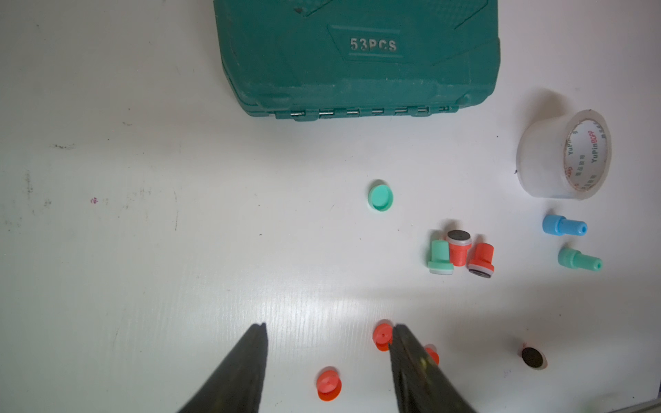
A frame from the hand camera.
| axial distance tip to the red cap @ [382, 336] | 4.3 inches |
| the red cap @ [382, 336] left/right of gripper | Right |
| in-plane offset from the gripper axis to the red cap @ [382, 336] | Right by 2.3 inches, then down by 6.0 inches |
